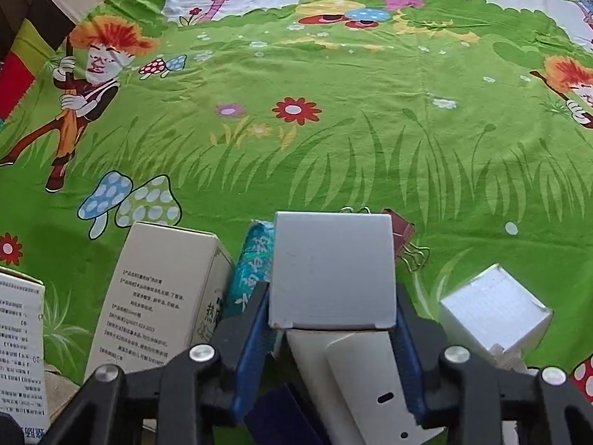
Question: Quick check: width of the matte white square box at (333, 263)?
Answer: 3.9 centimeters

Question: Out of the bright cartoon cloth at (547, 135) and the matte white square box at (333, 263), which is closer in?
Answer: the matte white square box

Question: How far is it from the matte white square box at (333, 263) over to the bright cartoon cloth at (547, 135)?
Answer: 25.5 centimeters

